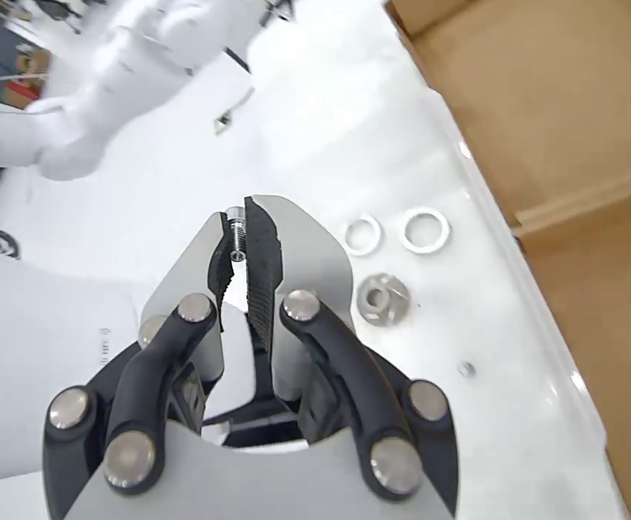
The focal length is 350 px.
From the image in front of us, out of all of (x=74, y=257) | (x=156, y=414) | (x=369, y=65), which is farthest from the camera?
(x=74, y=257)

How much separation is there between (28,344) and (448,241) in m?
0.42

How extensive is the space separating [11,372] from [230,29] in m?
0.41

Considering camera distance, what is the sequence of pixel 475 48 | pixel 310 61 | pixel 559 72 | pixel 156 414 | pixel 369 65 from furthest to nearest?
pixel 310 61 > pixel 369 65 > pixel 475 48 > pixel 559 72 > pixel 156 414

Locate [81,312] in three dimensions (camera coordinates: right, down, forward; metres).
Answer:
(-0.253, 0.058, 0.350)

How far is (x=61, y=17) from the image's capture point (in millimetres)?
2852

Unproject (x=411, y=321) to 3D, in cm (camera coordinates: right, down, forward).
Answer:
(9.3, 6.3, 38.1)

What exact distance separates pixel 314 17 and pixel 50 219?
2871 mm

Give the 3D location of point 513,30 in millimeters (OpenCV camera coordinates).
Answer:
(217, -250, 376)

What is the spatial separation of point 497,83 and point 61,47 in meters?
4.68

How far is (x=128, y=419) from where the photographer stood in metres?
0.06

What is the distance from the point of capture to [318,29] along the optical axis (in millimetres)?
542

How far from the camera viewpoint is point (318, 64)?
20.70 inches

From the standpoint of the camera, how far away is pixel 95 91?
39.5 centimetres

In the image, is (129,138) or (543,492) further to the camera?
(129,138)

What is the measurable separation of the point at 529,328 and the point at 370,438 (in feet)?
1.03

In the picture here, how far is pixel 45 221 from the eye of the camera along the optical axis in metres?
2.54

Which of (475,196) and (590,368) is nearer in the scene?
(590,368)

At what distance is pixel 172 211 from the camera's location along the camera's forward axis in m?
1.73

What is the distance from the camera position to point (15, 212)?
306.7 centimetres

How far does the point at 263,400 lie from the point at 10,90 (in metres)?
4.16

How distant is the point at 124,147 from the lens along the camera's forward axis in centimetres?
222.3

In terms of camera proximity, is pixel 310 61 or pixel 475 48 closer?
pixel 475 48
